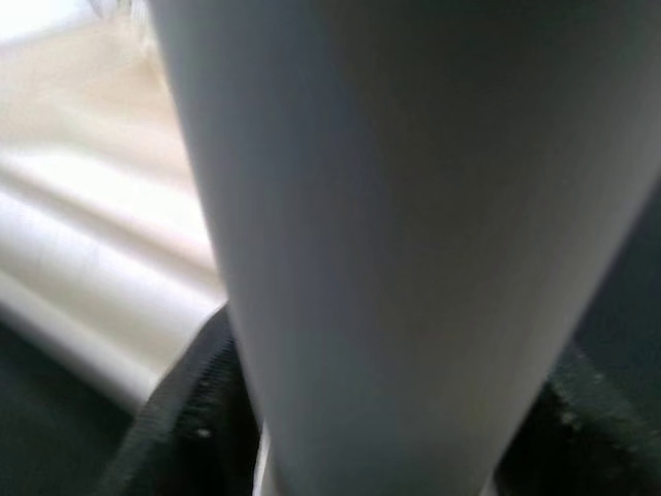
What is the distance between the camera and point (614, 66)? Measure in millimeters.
Around 45 mm.
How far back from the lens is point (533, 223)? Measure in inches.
2.1 in or so.
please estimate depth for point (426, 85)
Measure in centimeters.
About 4.2 cm from the camera.
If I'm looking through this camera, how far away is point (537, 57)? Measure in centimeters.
Point (537, 57) sits about 4.1 cm away.
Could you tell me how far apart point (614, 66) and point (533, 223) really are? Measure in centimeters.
roughly 1.9 cm
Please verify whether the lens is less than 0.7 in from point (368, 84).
nope
